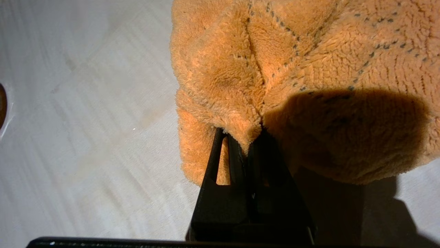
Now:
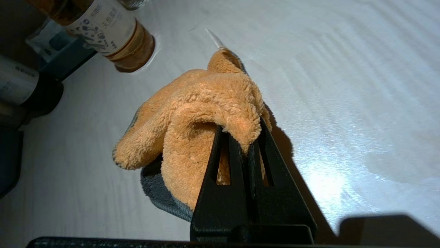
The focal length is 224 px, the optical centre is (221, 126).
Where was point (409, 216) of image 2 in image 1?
out of view
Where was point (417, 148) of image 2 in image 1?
out of view
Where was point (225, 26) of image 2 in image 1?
[96, 94]
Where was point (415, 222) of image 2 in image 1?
out of view
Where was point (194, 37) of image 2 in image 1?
[56, 100]
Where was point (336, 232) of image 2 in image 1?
out of view
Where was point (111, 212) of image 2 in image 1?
out of view
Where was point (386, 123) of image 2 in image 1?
out of view
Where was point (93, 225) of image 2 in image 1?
out of view
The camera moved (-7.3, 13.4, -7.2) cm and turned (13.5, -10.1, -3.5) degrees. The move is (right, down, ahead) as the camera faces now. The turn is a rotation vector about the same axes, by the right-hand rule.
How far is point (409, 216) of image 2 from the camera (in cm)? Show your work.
Same point in image 1: out of view, so can't triangulate
Estimated depth ≈ 13.8 cm
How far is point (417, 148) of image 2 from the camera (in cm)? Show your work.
Same point in image 1: out of view, so can't triangulate
Estimated depth ≈ 14.9 cm
